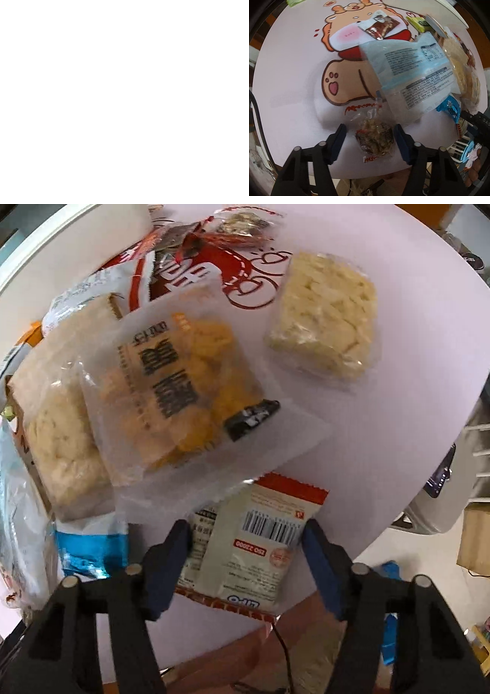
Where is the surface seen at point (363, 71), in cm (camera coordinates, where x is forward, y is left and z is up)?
(12.0, 0.7, 4.1)

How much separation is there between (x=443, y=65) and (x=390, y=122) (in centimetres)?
11.5

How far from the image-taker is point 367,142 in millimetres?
108

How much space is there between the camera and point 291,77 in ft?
0.362

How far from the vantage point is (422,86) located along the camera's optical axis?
0.326 ft

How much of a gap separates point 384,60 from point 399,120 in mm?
76

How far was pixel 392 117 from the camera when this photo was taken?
113 mm

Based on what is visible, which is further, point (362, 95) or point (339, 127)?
point (362, 95)

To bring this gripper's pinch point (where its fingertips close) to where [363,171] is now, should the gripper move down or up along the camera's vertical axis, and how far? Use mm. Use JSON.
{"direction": "down", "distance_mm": 76}

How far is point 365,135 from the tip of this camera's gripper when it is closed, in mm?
23

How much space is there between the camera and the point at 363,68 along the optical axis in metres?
0.120

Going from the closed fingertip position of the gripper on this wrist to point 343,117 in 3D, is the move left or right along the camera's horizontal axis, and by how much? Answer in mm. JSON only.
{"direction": "left", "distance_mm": 33}

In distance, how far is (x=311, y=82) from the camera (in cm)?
11.4

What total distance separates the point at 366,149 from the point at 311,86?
11.5 cm

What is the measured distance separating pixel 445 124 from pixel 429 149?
4.65 inches

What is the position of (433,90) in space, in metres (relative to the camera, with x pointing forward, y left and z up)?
(0.099, -0.083, 0.016)

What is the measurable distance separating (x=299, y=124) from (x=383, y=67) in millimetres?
146

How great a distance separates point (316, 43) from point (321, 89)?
3.25 inches

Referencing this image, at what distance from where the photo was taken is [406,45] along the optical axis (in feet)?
0.323

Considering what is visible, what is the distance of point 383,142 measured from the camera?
107mm

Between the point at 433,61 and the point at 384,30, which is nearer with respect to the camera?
the point at 433,61

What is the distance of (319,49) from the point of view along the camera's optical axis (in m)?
0.114

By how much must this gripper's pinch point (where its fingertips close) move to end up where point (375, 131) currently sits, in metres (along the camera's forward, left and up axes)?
(-0.023, -0.008, 0.000)

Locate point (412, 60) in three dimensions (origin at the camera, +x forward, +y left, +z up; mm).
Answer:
(98, -55, 51)
